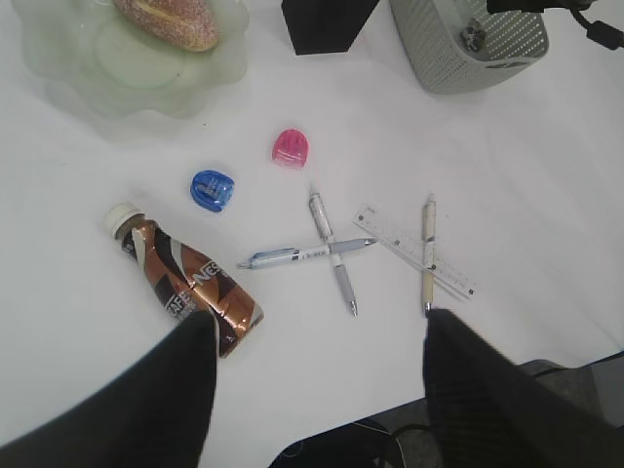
- What's the depth of pixel (x=172, y=294) in this frame? Give it in cm. Roughly is fine. Format: JSON
- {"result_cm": 41}
- What's the depth of pixel (x=119, y=184) in this frame? Give it in cm. Roughly is fine. Format: JSON
- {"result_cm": 47}
- What's the depth of pixel (x=286, y=35) in this frame? Give it in cm. Roughly is fine. Format: JSON
- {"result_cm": 59}
- What's the depth of pixel (x=341, y=365) in this frame? Give it in cm. Roughly is fine. Format: JSON
- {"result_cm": 49}
- What's the depth of pixel (x=412, y=114) in this frame? Give it in cm. Roughly is fine. Format: JSON
- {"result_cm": 61}
